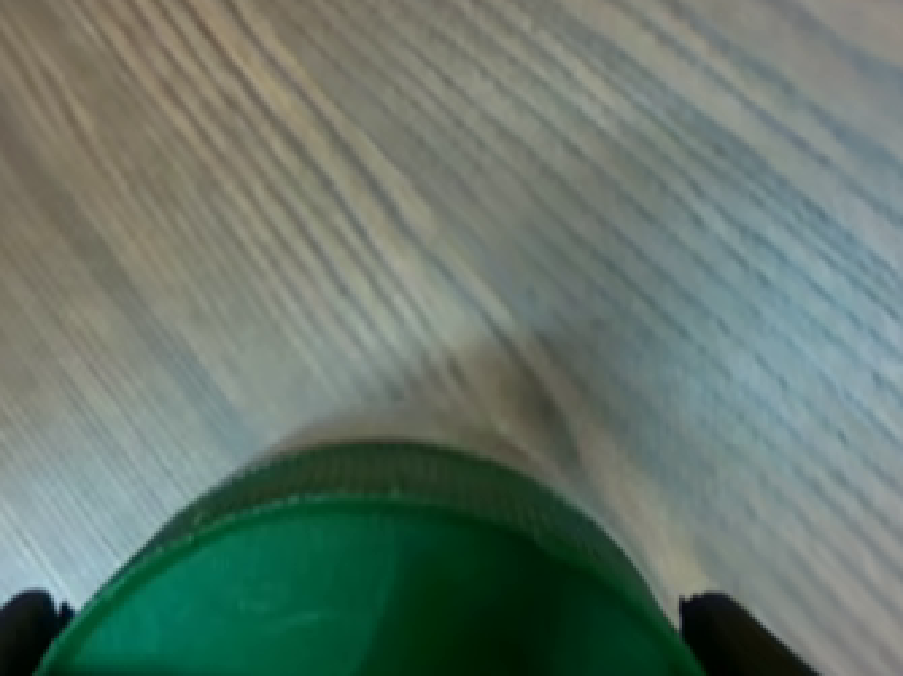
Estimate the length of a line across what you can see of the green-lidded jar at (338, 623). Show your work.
True size ≈ 5.0 cm
Edges: (72, 623), (670, 625)
Size in the image = √((670 − 72)² + (625 − 623)²) = 598 px
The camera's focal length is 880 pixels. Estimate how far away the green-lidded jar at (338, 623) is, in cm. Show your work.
Depth = focal length × true size ÷ size in the image = 880 × 5.0 ÷ 598 = 7.4 cm
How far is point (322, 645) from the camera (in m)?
0.072
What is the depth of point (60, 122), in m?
0.241
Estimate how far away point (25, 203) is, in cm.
24.4
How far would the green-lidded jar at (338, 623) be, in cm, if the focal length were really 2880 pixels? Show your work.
Depth = focal length × true size ÷ size in the image = 2880 × 5.0 ÷ 598 = 24.1 cm
